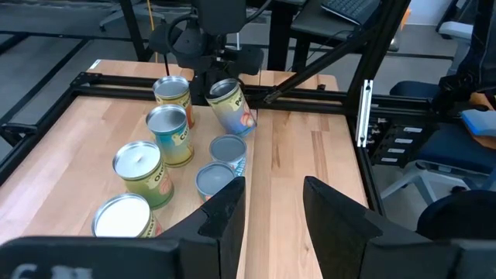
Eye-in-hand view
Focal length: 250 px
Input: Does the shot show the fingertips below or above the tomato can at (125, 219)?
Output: Above
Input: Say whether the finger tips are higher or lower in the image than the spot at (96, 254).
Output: Higher
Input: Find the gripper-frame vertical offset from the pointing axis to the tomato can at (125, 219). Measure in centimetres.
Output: down 14
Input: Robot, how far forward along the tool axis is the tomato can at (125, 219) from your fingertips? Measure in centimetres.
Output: 15
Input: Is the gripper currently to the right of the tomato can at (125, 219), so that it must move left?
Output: Yes
